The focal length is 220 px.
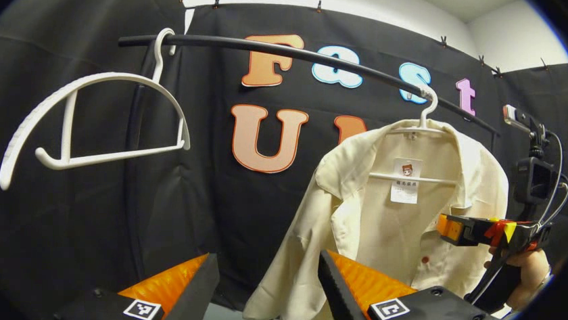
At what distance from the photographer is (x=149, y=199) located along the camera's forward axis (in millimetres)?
698

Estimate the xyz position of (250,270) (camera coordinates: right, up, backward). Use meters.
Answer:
(-0.163, -0.657, -0.980)

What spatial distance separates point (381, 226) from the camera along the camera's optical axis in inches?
13.91

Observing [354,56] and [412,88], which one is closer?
[412,88]

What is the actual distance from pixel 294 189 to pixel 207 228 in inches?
19.39

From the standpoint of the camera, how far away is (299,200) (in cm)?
91.7

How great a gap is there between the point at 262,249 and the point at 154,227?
51.5 cm

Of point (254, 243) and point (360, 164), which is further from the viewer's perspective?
point (254, 243)

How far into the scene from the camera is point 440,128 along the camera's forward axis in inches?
11.76

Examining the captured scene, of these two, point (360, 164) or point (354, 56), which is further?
point (354, 56)

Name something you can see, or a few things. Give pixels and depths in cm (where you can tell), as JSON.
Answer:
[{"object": "empty white hanger", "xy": [92, 114]}, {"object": "cream shirt", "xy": [377, 216], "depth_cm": 35.5}, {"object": "black rail", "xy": [215, 40], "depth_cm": 22.3}]

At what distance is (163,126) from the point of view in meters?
0.76

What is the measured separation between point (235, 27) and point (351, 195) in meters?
1.03

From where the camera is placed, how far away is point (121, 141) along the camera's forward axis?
52.5 cm

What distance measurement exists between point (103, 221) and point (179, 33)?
981 millimetres

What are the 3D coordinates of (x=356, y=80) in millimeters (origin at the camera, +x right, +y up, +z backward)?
(324, 396, -859)

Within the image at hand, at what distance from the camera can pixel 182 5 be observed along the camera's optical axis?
73.3 cm

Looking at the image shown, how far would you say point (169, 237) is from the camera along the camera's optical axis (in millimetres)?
788
